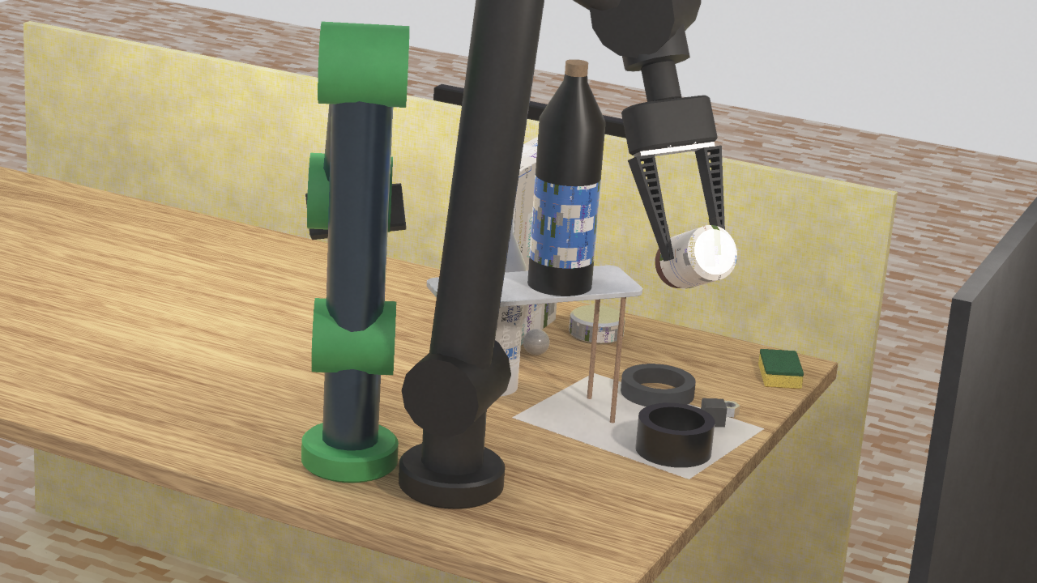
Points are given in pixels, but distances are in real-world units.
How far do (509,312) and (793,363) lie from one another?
457 mm

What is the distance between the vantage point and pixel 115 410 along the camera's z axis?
2685 millimetres

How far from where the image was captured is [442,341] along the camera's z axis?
2.431 m

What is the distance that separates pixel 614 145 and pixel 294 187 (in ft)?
2.115

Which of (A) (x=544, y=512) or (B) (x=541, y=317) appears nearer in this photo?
(A) (x=544, y=512)

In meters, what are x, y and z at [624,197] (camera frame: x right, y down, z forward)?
(0.176, -0.157, 3.280)

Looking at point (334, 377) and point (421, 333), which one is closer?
point (334, 377)

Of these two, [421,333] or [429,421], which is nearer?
[429,421]

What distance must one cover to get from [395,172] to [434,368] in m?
1.086

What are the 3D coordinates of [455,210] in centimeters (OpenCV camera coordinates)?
(-7.6, -9.8, 237.1)

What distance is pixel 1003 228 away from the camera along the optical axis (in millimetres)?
6282

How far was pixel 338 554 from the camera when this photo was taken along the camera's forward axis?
12.389 ft

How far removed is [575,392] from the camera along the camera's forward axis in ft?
9.321

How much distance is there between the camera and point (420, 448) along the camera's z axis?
2553 mm

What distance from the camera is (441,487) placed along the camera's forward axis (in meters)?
2.464

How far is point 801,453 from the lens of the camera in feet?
10.751

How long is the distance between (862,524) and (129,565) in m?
1.568
